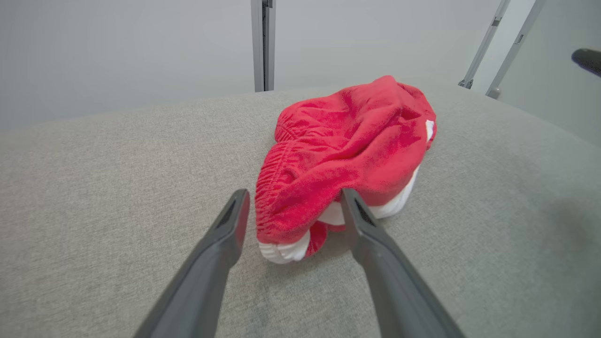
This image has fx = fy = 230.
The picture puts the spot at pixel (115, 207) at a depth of 180 mm.
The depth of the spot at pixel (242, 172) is 219 mm.
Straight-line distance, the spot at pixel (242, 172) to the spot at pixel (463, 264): 198 mm.
